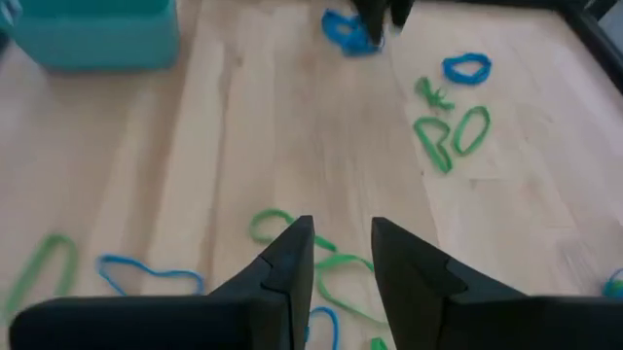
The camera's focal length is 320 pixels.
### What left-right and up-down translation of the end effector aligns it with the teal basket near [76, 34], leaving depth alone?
22.5 centimeters to the left and 7.7 centimeters up should do it.

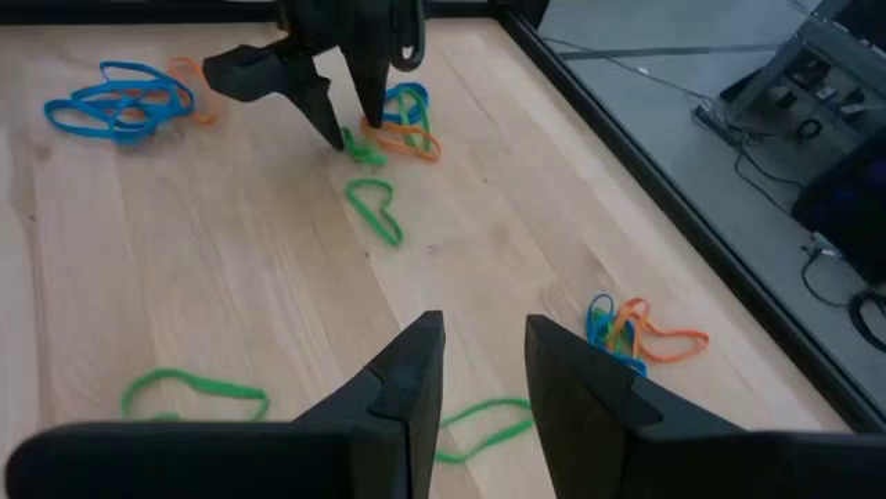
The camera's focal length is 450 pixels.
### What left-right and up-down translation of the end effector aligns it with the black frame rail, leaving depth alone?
31.2 centimeters to the right and 18.6 centimeters down should do it.

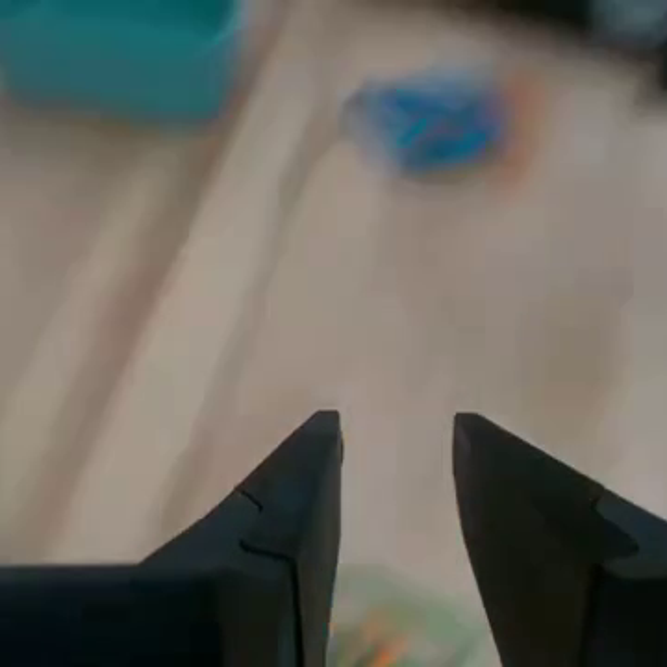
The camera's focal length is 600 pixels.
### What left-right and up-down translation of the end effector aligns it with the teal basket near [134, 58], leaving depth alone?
11.5 centimeters to the left and 8.1 centimeters up should do it.

